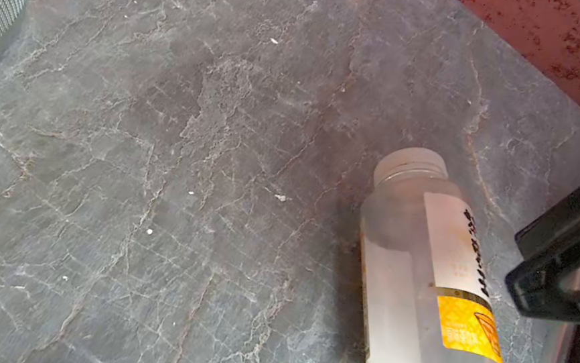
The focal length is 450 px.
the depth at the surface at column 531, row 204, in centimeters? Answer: 44
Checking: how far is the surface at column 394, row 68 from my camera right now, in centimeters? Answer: 45
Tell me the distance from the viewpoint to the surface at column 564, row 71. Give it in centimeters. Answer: 64
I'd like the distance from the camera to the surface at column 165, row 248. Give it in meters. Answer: 0.24
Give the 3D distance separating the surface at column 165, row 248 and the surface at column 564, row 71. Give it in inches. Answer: 22
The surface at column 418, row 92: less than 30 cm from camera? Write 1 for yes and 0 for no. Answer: 0
